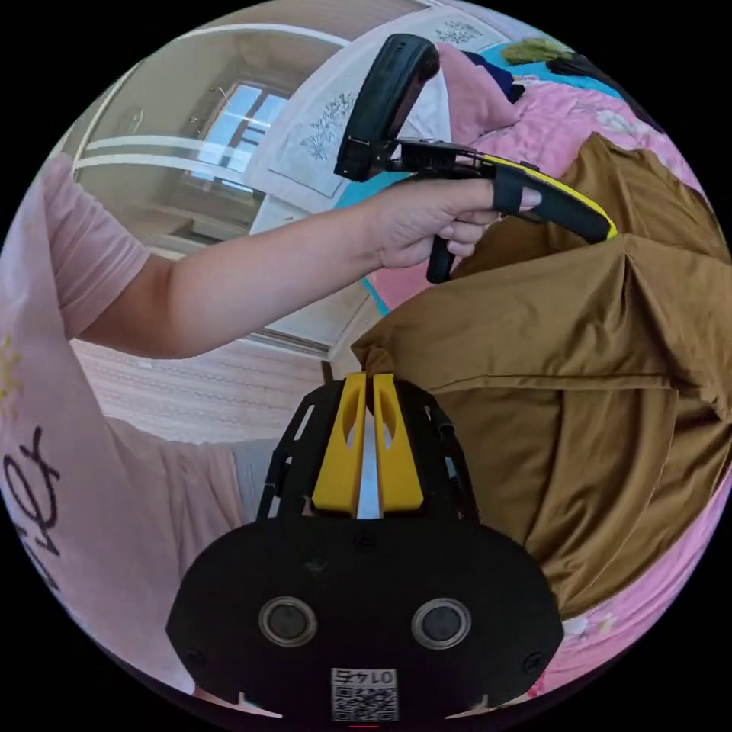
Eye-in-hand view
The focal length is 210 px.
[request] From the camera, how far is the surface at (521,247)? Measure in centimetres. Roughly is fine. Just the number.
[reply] 15
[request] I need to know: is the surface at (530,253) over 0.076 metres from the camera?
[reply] Yes.
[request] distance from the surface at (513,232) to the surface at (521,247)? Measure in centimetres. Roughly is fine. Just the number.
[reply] 2
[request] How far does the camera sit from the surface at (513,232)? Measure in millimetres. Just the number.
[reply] 159
